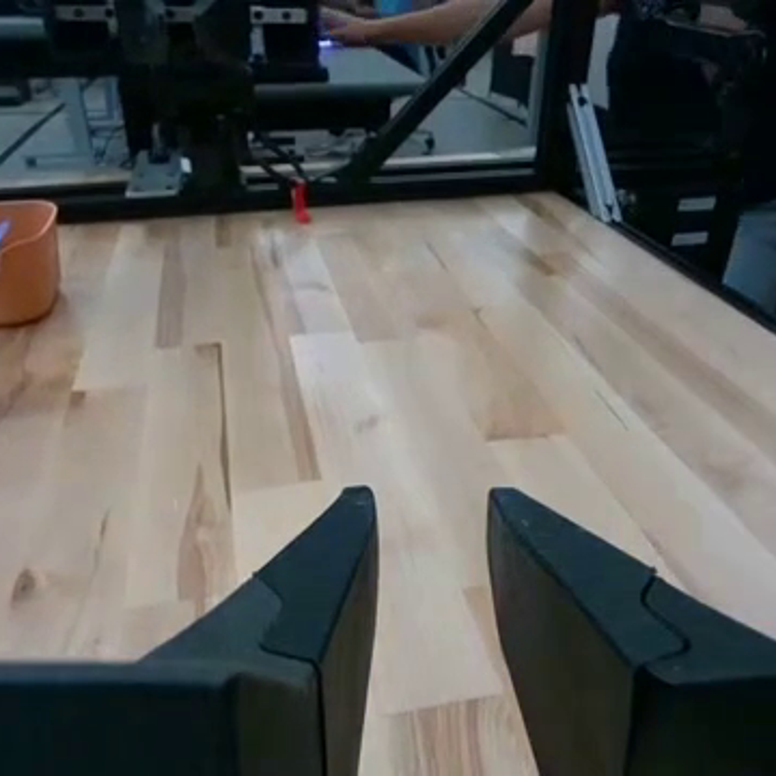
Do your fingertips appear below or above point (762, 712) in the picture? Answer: The fingertips appear above point (762, 712) in the picture.
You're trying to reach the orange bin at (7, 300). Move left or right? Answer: Left, that's it.
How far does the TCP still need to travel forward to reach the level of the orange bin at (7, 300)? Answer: It's 35.9cm.
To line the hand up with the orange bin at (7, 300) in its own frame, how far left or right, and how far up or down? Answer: Go 25.3cm left and 4.4cm down.
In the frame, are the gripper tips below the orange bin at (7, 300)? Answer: Yes.
